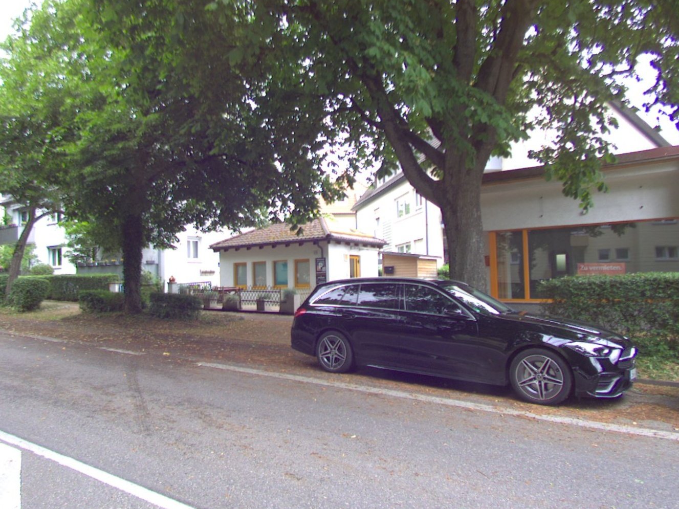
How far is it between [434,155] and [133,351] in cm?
735

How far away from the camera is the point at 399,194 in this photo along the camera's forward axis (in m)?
30.5

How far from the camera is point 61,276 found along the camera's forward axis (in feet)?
100

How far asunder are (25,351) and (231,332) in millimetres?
5057

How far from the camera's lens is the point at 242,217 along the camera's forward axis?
1925cm

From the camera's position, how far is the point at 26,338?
1168 centimetres

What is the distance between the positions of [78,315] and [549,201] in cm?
1654

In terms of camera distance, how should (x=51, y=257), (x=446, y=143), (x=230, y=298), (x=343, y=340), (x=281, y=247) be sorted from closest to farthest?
(x=343, y=340), (x=446, y=143), (x=281, y=247), (x=230, y=298), (x=51, y=257)

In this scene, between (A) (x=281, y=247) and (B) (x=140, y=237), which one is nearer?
(B) (x=140, y=237)

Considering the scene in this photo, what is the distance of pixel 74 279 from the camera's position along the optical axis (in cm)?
2448

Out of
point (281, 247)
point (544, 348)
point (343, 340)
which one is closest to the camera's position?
point (544, 348)

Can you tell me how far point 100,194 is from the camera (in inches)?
481

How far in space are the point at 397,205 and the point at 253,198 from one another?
56.3ft

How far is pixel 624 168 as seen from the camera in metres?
12.8

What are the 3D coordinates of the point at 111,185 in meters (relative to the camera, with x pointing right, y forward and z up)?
(-6.12, 13.12, 1.79)

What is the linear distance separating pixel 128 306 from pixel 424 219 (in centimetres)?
1615

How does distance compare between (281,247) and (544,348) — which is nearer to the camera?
(544,348)

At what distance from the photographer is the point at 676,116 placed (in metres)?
7.73

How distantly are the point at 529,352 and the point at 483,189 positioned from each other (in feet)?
14.1

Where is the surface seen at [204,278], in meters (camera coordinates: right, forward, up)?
(-7.52, 27.77, -1.27)

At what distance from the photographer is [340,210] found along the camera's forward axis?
48.9m

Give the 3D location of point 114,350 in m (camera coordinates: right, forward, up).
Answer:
(-4.52, 9.79, -1.88)

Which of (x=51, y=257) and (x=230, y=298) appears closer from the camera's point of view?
(x=230, y=298)
